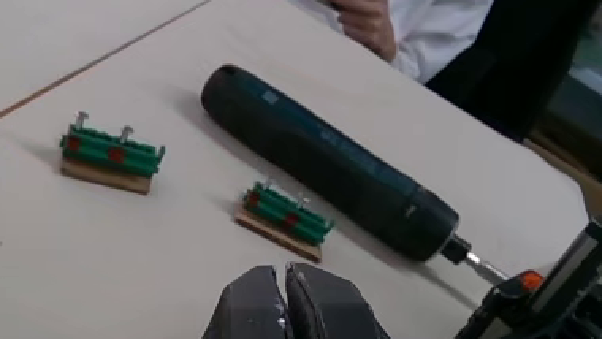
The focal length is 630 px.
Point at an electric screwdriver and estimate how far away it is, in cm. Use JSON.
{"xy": [403, 213], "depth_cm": 35.3}
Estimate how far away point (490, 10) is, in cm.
96.8
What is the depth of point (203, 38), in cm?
46.2
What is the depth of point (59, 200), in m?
0.27
